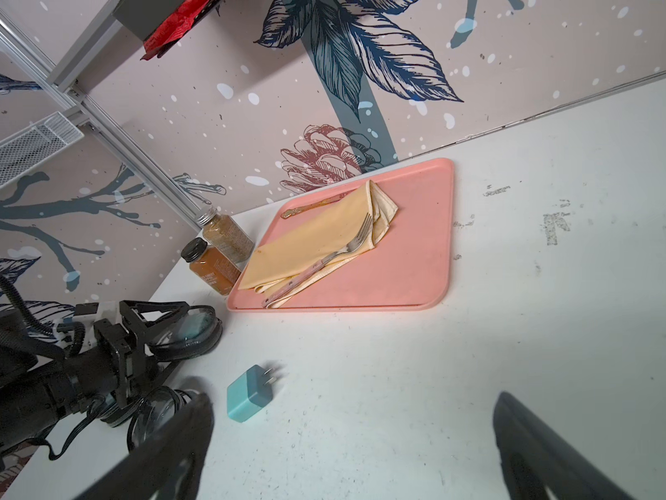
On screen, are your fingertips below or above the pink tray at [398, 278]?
below

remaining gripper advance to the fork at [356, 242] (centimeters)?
32.5 cm

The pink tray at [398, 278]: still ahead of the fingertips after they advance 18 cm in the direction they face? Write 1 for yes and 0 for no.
1

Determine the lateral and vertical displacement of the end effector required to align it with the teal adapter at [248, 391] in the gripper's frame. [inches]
left: 4.8 in / down: 7.8 in

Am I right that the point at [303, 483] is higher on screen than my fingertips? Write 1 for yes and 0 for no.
0

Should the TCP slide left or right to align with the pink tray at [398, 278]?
right

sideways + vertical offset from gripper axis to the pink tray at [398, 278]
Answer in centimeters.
right: 5.6 cm / down: 10.6 cm

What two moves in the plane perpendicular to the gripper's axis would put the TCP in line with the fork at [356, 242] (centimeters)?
right: 0.3 cm / down: 9.8 cm

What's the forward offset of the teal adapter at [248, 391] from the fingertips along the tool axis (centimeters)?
15.8 cm

